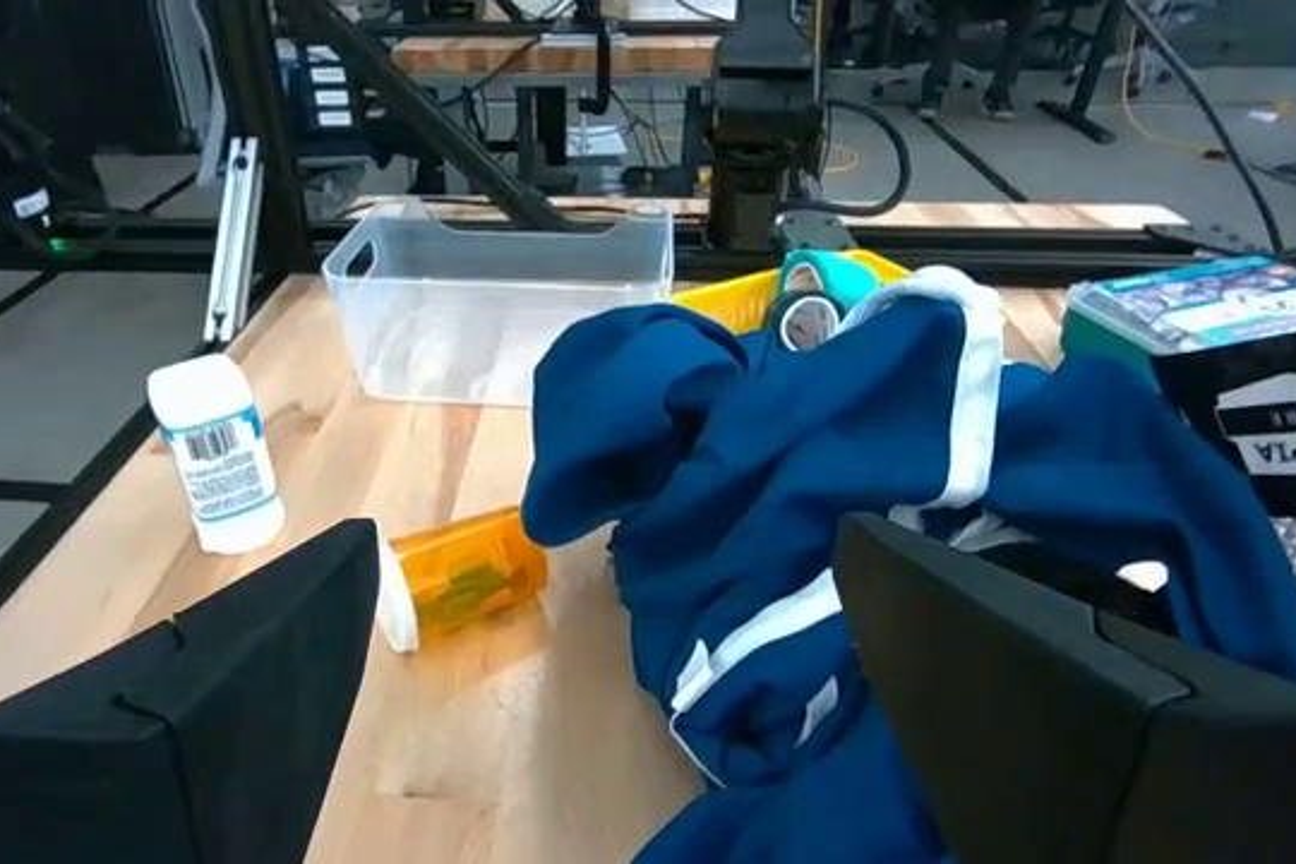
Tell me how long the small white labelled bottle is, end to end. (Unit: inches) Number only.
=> 3.6
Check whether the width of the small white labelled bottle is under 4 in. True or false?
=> True
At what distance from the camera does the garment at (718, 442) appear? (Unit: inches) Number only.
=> 8.6
